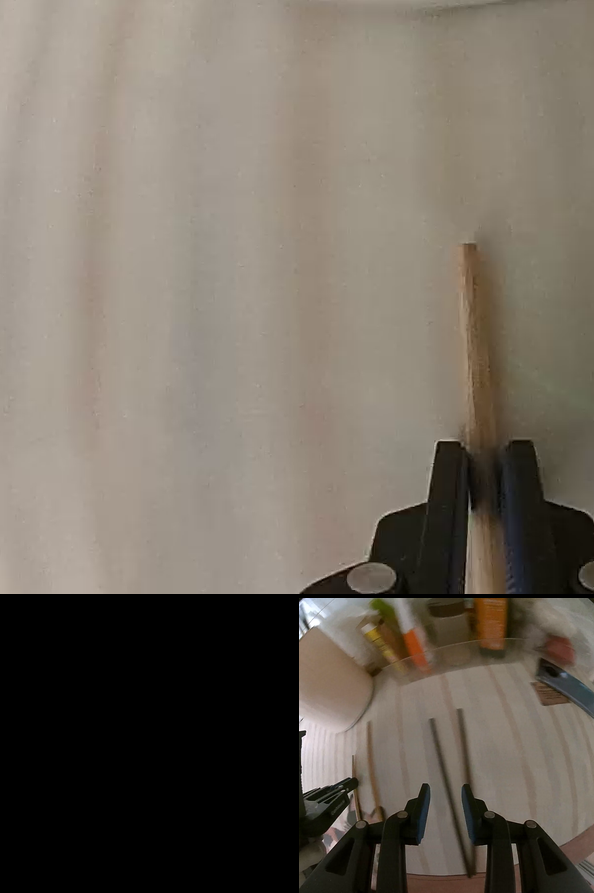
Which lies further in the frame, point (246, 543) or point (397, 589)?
point (246, 543)

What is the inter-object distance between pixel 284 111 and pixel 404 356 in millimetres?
73

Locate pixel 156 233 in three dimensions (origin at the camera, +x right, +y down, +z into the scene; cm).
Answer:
(-4.0, -1.7, 17.1)

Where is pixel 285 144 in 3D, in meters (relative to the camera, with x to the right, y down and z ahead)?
(-0.004, -0.040, 0.160)

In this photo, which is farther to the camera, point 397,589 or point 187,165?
point 187,165

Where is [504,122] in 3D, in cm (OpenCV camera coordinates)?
(4.9, -4.3, 14.0)

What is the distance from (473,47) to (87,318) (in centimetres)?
13.1

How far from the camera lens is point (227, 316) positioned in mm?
159

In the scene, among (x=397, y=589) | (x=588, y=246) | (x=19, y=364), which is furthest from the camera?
(x=19, y=364)

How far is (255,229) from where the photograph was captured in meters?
0.160

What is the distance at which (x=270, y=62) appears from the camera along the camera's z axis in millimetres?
166

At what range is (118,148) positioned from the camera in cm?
18.1

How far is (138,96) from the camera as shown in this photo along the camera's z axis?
0.181 meters

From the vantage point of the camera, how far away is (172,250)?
16.8 centimetres

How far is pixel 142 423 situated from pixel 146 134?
82 mm

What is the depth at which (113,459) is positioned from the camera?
166 mm

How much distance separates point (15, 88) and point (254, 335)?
0.139 meters

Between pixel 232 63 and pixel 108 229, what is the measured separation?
0.060 meters

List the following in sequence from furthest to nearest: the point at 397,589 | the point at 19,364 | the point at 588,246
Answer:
the point at 19,364, the point at 588,246, the point at 397,589

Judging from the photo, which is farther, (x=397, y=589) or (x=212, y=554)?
(x=212, y=554)

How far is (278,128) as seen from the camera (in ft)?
0.530

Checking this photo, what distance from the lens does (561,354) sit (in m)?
0.128

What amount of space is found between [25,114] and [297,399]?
143mm
